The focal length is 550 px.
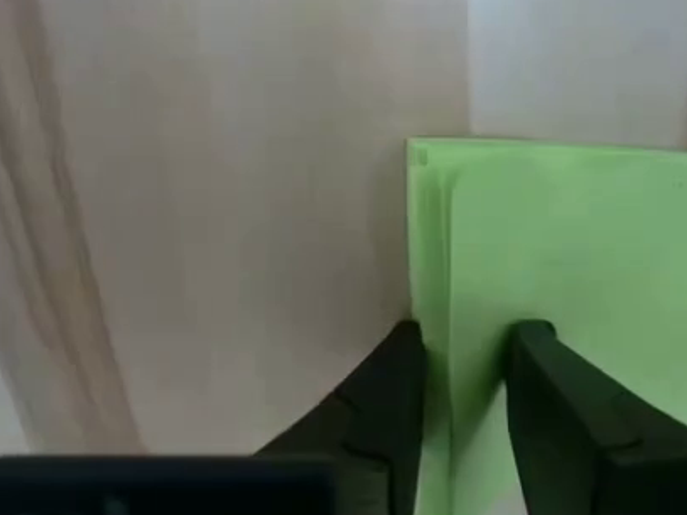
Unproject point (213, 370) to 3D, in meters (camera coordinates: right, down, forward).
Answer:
(-0.023, 0.020, 0.102)

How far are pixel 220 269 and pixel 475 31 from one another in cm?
5.7

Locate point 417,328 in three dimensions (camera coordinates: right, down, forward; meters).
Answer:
(0.014, 0.013, 0.100)

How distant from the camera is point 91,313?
0.314 feet

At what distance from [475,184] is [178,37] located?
5.1 cm

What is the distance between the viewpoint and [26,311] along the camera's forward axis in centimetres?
9.5

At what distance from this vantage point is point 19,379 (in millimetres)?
99

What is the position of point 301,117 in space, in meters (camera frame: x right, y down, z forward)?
(-0.006, -0.022, 0.088)

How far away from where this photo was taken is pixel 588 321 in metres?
0.100

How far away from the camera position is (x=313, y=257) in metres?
0.096

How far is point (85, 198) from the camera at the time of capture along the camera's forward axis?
8.9cm

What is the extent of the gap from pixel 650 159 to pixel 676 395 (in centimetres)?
5.2

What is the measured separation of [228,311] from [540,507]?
6.0cm

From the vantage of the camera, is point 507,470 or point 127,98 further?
point 507,470

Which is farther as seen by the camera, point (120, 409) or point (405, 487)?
point (120, 409)

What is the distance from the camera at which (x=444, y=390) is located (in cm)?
10.2

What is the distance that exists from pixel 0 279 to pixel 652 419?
97mm

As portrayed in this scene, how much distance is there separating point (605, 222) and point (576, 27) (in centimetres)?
3.4

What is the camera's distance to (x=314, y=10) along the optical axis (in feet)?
0.270

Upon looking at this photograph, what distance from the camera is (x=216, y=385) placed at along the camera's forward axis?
103 millimetres
